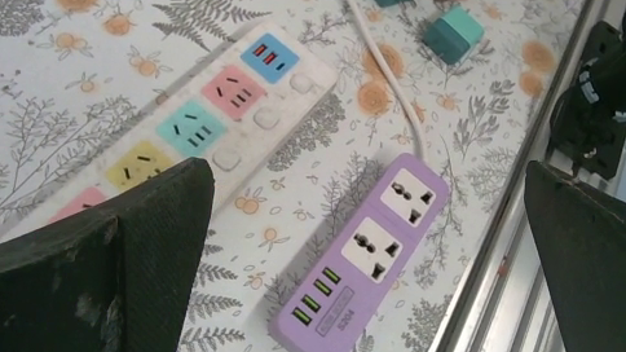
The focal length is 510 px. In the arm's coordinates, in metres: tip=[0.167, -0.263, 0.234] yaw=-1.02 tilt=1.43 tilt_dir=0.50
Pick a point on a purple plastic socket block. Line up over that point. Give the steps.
Purple plastic socket block: pixel (320, 325)
Where the gripper would land: (263, 303)
Offset right in the image ≈ 0.032 m
Offset up in the image ≈ -0.016 m
Image right, in the arm's axes = (cos(yaw), sin(yaw)) = (cos(-1.02), sin(-1.02)) = (0.523, -0.852)
Image up, in the arm's axes = (-sin(yaw), cos(yaw)) = (0.852, 0.523)
Move = offset right × image right + offset up × image up = 0.032 × (0.523, -0.852) + (-0.016) × (0.852, 0.523) = (0.003, -0.036) m
Goal = tip + move = (0.167, -0.263) + (0.003, -0.036) = (0.170, -0.299) m
Distance to move = √(0.003² + (-0.036)²) = 0.036 m
Lined up already (within 0.02 m)? 0.036 ≥ 0.02, so no
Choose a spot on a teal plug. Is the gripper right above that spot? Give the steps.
Teal plug: pixel (454, 33)
Where the gripper would land: (263, 303)
Offset right in the image ≈ 0.146 m
Offset up in the image ≈ 0.241 m
Image right, in the arm's axes = (cos(yaw), sin(yaw)) = (cos(-1.02), sin(-1.02)) = (0.523, -0.852)
Image up, in the arm's axes = (-sin(yaw), cos(yaw)) = (0.852, 0.523)
Move = offset right × image right + offset up × image up = 0.146 × (0.523, -0.852) + 0.241 × (0.852, 0.523) = (0.282, 0.002) m
Goal = tip + move = (0.167, -0.263) + (0.282, 0.002) = (0.449, -0.261) m
Distance to move = √(0.282² + 0.002²) = 0.282 m
Lined up (within 0.02 m)? 0.282 ≥ 0.02, so no
